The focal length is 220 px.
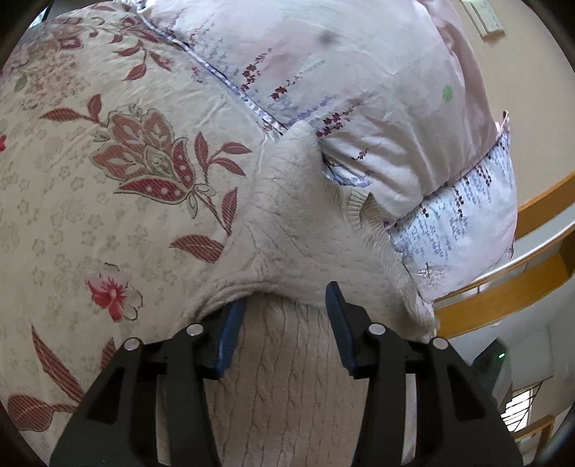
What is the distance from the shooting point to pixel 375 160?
0.821 ft

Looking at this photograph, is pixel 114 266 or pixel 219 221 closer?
pixel 114 266

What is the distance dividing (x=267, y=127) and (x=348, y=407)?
29.7cm

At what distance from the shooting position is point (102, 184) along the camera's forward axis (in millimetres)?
81

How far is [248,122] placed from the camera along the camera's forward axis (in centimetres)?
20.9

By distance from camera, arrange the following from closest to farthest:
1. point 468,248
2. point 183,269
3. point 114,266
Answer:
point 114,266 < point 183,269 < point 468,248

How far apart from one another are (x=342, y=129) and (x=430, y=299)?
1.889 ft

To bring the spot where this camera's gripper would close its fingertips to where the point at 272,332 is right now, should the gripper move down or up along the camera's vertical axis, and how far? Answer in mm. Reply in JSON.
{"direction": "down", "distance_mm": 23}

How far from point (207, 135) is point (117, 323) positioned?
0.147m

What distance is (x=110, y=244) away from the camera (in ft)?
0.255

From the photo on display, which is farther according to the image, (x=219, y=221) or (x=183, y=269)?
(x=219, y=221)

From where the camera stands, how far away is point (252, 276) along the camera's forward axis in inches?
4.68

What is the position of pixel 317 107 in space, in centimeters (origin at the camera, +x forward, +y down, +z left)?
(20.1, -13.3, -3.2)

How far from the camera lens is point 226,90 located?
20.1 centimetres

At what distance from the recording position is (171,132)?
0.425 feet

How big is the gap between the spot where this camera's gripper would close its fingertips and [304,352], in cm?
4.7

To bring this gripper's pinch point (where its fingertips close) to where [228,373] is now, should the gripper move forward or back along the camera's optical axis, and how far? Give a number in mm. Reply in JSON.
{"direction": "back", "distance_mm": 37}

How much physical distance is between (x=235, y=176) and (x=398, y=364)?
0.160 metres

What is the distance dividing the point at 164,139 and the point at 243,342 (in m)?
0.138

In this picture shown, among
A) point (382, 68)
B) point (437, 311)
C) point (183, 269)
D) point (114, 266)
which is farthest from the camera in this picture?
point (437, 311)

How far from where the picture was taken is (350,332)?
3.11 inches

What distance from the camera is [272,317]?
127 mm

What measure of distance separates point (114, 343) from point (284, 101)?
24.4cm

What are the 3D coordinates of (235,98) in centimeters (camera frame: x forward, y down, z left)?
(20.8, -15.3, 5.7)

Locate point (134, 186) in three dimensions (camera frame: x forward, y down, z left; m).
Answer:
(0.097, -0.027, 0.083)

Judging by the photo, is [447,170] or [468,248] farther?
[468,248]

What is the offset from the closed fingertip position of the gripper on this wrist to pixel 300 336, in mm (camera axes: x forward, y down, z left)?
(8, 34, -10)
